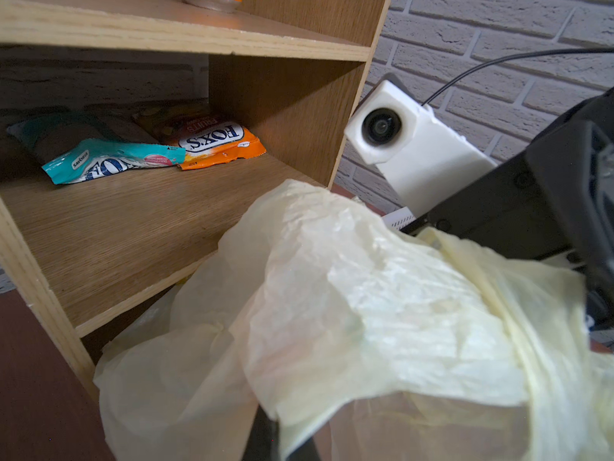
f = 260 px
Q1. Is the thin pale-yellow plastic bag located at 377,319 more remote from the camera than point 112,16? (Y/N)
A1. N

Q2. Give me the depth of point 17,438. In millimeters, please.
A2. It's roughly 214mm from the lens.

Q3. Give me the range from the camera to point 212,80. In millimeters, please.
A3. It's roughly 417mm from the lens.

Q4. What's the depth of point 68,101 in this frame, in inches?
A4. Maybe 11.7in.

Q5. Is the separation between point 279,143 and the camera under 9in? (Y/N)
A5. N

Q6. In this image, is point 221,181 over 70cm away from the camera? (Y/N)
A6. N

